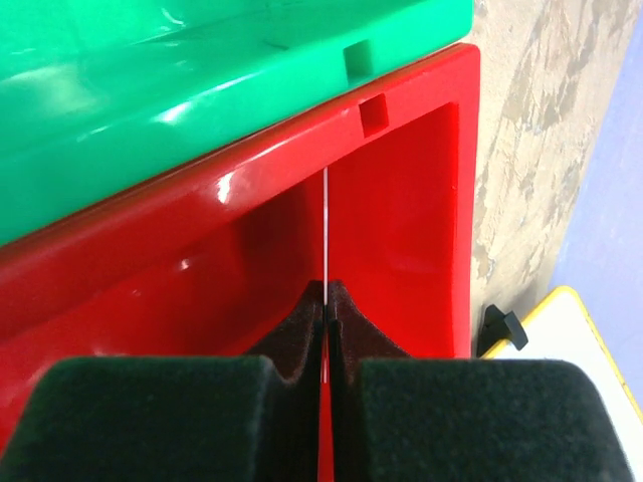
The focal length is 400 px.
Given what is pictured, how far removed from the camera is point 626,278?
0.375 meters

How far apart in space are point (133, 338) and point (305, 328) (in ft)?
0.274

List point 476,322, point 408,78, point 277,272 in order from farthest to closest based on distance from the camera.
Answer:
point 476,322 → point 277,272 → point 408,78

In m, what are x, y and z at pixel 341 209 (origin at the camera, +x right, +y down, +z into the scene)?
(0.005, -0.014, 0.149)

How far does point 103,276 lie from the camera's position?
0.061 meters

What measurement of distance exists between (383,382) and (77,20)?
0.402ft

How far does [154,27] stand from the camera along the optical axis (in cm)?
11.3

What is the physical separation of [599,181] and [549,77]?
0.162 meters

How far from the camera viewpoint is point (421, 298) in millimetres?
144

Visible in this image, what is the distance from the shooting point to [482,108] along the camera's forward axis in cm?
23.3

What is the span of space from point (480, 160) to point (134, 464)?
0.260 m

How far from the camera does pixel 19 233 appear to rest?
0.055 meters

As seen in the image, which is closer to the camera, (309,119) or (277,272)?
(309,119)

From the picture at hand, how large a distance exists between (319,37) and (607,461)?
75 mm

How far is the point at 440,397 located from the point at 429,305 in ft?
0.374

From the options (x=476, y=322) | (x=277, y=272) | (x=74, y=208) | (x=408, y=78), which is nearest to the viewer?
(x=74, y=208)

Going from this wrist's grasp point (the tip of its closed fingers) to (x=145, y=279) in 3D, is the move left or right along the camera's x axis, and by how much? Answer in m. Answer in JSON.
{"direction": "left", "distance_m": 0.063}

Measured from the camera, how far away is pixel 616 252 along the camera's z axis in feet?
1.235

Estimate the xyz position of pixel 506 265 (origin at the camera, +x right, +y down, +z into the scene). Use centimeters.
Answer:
(15.3, 1.7, 33.6)

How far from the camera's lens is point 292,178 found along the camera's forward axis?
75mm

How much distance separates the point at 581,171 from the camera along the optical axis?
1.186 ft

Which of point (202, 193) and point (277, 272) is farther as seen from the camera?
point (277, 272)

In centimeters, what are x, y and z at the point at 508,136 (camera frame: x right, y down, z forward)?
(12.1, -7.4, 26.2)

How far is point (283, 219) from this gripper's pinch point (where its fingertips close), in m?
0.033

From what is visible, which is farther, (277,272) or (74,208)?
(277,272)

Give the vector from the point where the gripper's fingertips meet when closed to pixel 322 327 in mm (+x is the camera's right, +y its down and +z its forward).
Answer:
(0, 5, -51)

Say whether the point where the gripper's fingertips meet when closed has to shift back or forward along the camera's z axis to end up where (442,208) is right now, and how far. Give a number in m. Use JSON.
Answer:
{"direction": "back", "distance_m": 0.035}
